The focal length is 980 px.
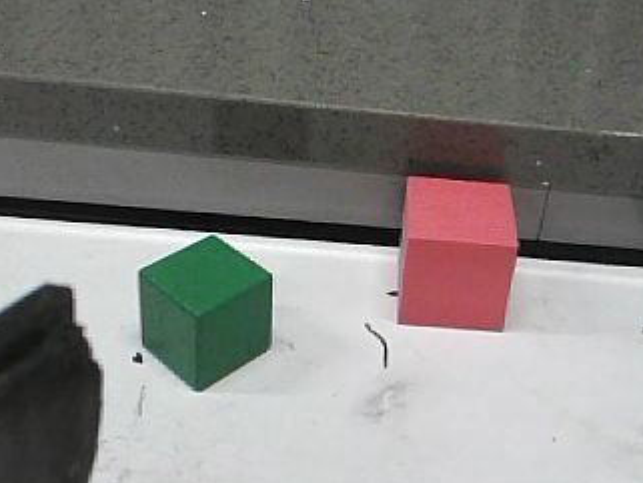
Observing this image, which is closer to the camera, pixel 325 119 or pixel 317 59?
pixel 325 119

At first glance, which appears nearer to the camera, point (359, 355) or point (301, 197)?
point (359, 355)

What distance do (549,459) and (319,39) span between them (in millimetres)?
296

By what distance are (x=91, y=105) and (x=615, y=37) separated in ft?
1.146

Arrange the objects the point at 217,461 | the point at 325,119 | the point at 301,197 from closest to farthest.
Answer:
the point at 217,461
the point at 325,119
the point at 301,197

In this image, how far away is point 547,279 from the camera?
1.918 ft

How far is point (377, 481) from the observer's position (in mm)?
461

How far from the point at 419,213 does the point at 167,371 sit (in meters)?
0.152

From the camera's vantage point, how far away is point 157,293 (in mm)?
491

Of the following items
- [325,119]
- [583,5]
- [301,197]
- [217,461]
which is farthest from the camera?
[583,5]

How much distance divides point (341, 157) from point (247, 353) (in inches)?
5.08

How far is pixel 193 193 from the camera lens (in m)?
0.598

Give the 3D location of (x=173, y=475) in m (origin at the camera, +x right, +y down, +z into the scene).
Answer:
(-0.065, 0.103, 0.460)

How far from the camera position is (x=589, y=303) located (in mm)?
568

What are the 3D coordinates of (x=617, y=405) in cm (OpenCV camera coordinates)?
(15.2, 8.4, 50.5)

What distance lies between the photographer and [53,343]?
100 mm

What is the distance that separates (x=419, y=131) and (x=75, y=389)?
18.13 inches

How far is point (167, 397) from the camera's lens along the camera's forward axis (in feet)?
1.631

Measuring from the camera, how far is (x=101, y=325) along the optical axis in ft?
1.759

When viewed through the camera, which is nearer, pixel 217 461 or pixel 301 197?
pixel 217 461

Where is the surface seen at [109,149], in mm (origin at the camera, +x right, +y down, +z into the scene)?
(-123, -54, 583)

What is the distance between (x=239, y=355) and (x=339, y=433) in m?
0.066

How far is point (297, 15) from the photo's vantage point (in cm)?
64.6
